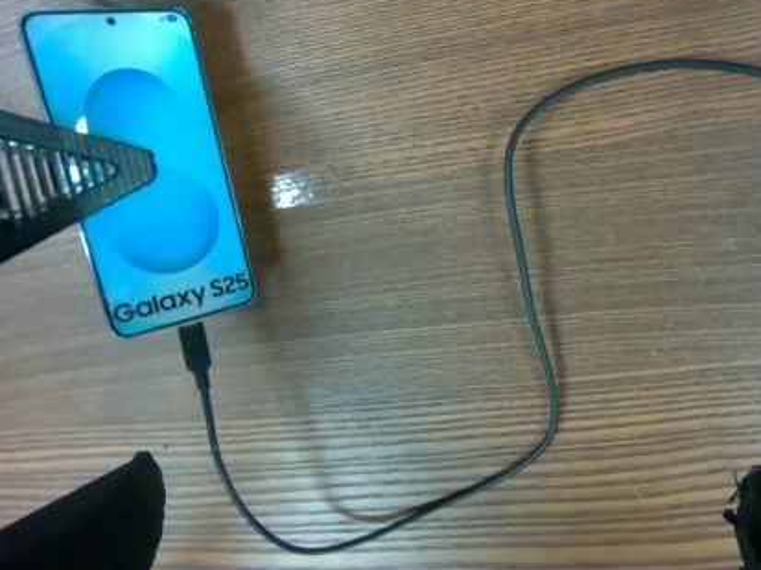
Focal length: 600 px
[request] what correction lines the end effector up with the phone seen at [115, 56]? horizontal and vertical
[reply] left 15.1 cm and up 4.9 cm
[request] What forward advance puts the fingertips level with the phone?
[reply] 20.8 cm
